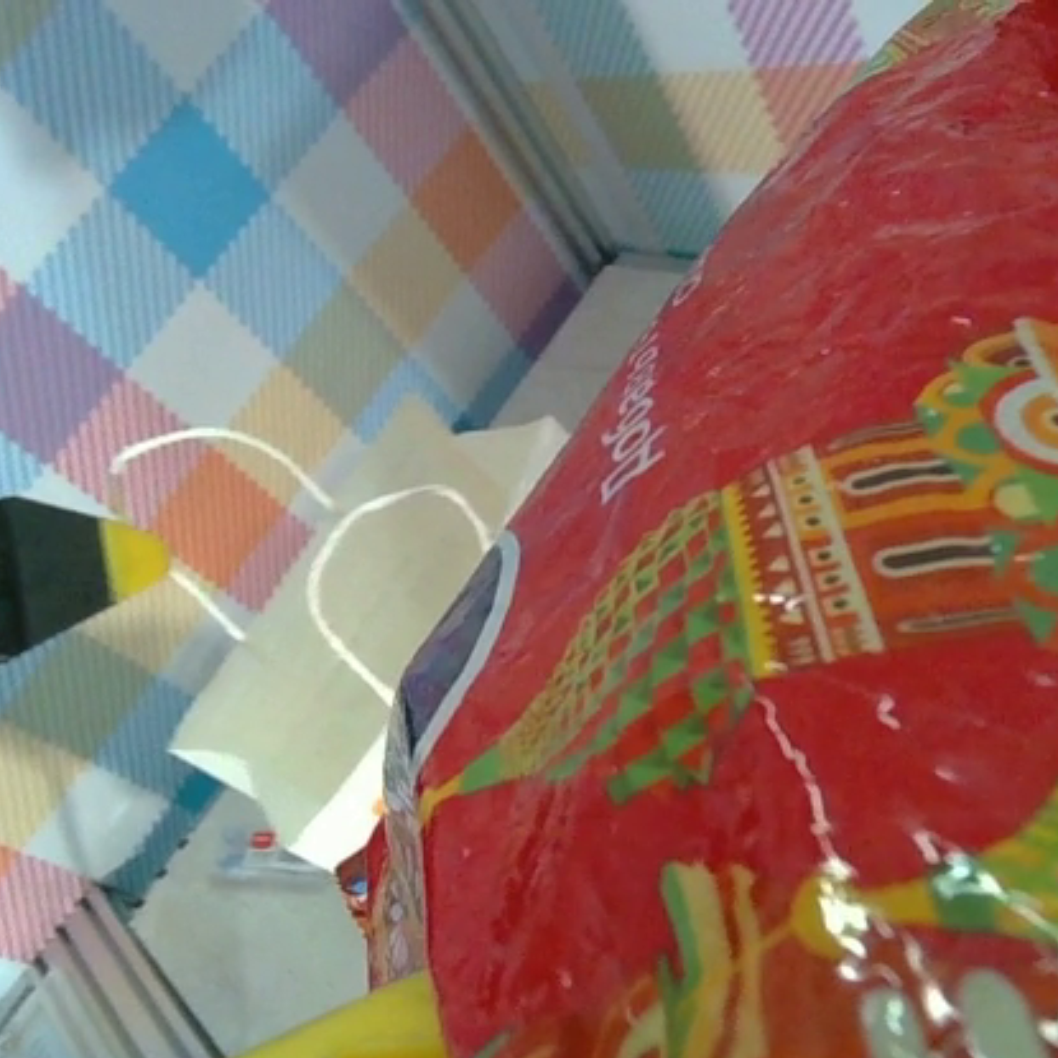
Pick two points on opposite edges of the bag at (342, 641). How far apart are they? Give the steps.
Real size ≈ 19.0 cm
Endpoints: (262, 804), (448, 429)
Size in the image = √((448 − 262)² + (804 − 429)²) = 419 px
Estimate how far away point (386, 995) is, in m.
0.078
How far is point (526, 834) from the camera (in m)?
0.073
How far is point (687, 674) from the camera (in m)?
0.071
